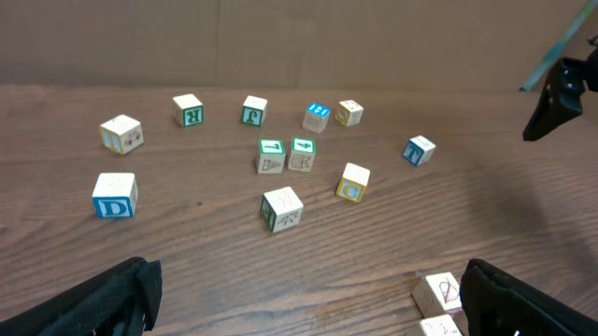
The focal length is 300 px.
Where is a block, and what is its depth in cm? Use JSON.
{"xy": [115, 195], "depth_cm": 26.5}
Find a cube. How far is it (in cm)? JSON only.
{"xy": [121, 133], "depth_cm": 32.8}
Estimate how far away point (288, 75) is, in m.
0.55
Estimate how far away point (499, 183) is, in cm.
45.9
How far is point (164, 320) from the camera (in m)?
0.23
